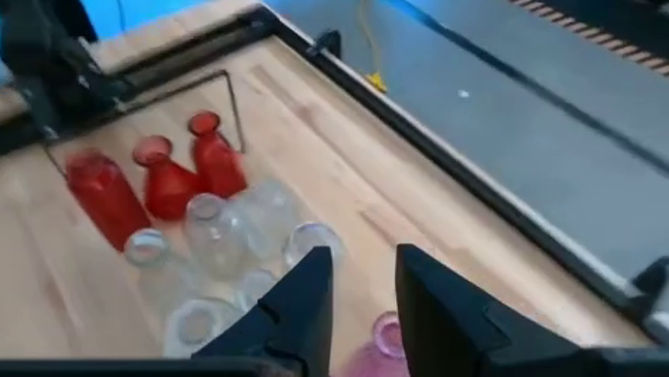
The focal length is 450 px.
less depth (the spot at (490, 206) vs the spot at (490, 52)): The spot at (490, 206).
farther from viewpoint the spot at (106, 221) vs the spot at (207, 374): The spot at (106, 221).
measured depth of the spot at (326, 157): 66.1 centimeters.
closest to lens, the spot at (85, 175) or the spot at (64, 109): The spot at (85, 175).
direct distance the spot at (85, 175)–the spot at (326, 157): 32.8 centimeters.
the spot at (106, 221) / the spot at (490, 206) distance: 47.1 centimeters.
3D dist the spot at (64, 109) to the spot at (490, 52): 202.8 centimeters.
